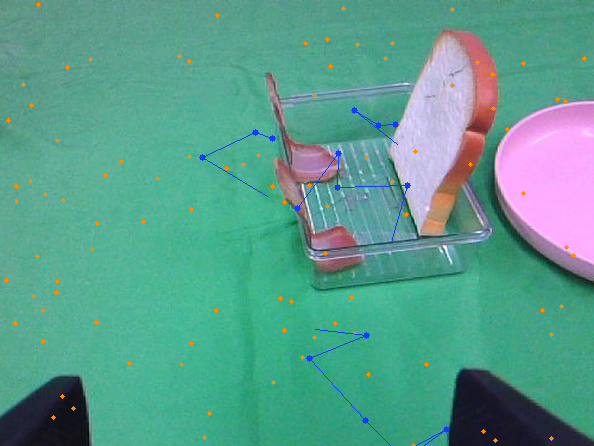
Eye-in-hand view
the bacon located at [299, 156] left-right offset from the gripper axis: right: 3.6 cm
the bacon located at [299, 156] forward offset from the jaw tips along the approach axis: 43.7 cm
